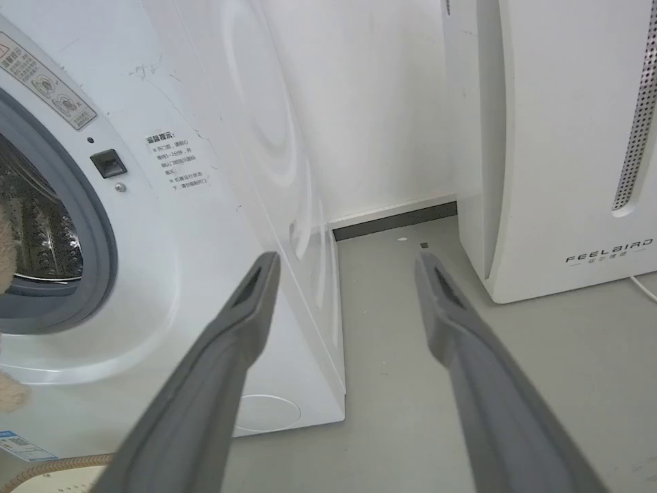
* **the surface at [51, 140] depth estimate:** 11 inches
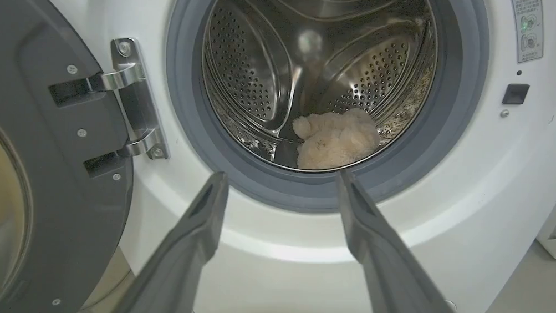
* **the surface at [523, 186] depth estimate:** 12 inches
